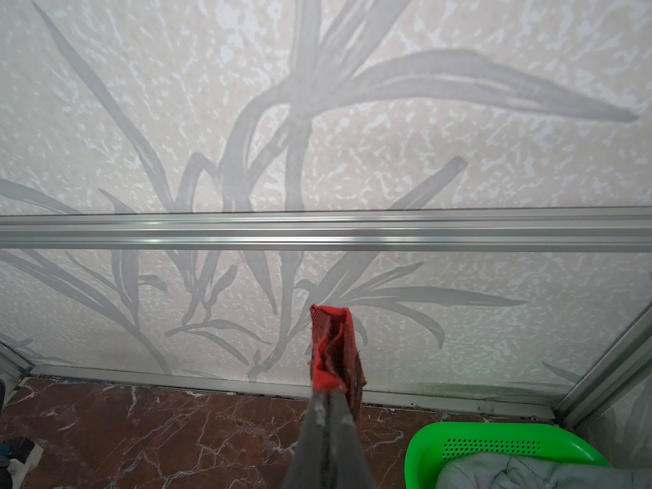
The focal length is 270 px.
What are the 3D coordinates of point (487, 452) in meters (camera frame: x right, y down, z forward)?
(0.241, 0.290, 0.408)

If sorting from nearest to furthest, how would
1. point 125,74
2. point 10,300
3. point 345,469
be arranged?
point 345,469 → point 125,74 → point 10,300

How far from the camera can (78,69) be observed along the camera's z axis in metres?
0.263

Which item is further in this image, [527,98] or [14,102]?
[14,102]

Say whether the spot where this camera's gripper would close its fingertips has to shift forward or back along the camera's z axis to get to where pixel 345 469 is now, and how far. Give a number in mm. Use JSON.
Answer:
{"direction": "back", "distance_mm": 33}

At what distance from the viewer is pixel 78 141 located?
12.18 inches

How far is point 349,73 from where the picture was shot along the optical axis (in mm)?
240

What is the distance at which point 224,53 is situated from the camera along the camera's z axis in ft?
0.794

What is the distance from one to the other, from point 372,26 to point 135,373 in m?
0.768

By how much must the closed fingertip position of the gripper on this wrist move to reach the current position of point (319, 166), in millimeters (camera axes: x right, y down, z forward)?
(-6, -129, 201)

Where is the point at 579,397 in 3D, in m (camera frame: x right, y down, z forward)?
(0.421, 0.237, 0.457)

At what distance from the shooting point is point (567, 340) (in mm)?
411

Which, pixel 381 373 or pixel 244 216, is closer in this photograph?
pixel 244 216

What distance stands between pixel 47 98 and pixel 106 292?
1.012 ft

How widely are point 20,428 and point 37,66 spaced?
685mm

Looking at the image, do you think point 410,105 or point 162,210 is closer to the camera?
point 410,105

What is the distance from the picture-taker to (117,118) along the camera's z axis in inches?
11.37

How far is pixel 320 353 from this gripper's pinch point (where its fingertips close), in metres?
0.015

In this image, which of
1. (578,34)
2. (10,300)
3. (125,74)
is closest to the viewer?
(578,34)

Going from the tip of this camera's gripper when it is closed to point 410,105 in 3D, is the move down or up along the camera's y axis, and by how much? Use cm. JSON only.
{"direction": "up", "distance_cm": 16.9}

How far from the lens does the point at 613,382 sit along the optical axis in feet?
1.318

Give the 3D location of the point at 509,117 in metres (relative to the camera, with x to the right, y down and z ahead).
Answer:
(0.163, -0.105, 0.246)

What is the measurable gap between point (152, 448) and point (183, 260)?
36.5cm

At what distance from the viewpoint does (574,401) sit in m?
0.469

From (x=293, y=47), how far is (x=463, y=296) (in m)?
0.351

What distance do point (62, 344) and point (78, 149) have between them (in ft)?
1.725

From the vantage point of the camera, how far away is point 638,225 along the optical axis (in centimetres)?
25.7
